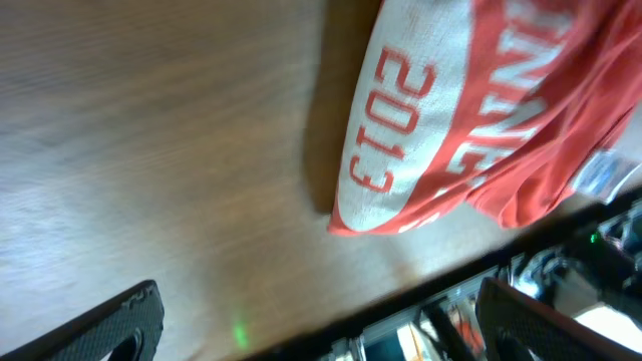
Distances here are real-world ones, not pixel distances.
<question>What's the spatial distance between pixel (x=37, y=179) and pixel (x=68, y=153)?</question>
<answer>0.021m</answer>
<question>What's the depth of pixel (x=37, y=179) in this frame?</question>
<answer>0.158m</answer>
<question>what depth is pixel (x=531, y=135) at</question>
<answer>0.177m</answer>
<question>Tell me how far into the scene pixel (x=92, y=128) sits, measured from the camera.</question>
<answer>0.154m</answer>
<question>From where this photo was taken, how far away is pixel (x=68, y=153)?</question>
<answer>0.156m</answer>
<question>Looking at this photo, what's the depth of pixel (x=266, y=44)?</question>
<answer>0.158m</answer>
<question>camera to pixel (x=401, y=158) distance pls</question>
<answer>0.178m</answer>
